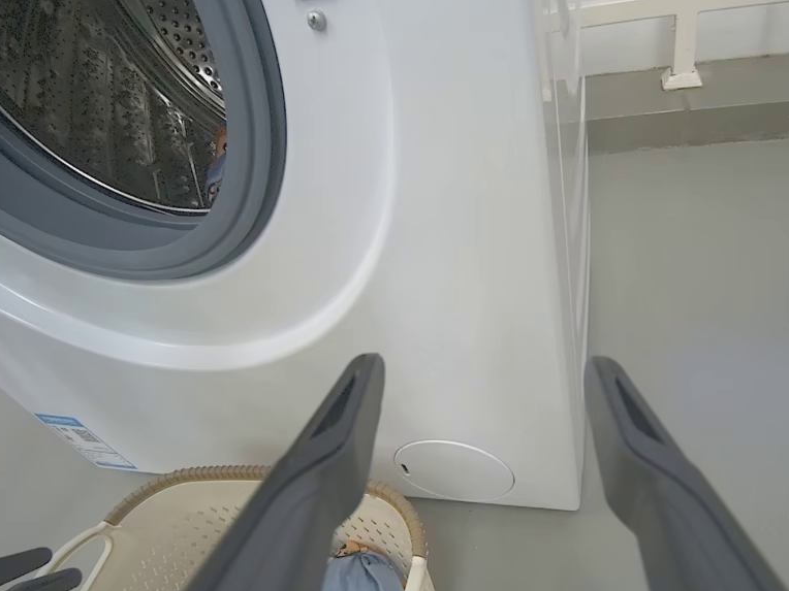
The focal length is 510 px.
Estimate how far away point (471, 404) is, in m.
0.356
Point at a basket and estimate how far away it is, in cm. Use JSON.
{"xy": [159, 535], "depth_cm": 41.6}
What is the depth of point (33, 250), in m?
0.361
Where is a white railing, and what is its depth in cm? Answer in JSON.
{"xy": [686, 9], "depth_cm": 84.7}
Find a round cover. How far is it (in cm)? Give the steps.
Position in the image: (453, 468)
Opposite edges: (398, 465), (514, 476)
Size in pixels = √((514 − 398)² + (476 − 465)²) = 117 px
Physical size ≈ 9.9 cm
Depth = focal length × physical size / size in pixels = 510 × 9.9 / 117 = 43.2 cm
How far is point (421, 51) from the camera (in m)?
0.205
